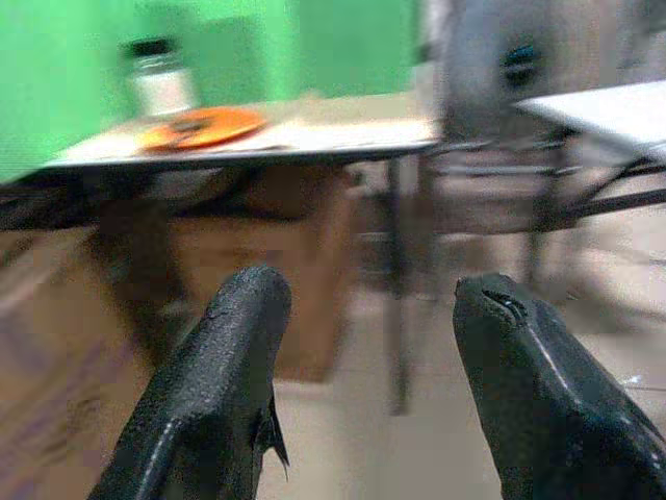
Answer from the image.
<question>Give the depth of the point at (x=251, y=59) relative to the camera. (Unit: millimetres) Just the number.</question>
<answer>887</answer>
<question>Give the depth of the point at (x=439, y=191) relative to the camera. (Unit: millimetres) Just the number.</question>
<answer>1087</answer>
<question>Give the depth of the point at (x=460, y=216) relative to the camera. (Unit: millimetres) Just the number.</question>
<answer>1072</answer>
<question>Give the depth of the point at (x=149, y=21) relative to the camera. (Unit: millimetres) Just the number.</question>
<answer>875</answer>
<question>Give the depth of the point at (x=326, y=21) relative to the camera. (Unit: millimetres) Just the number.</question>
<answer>836</answer>
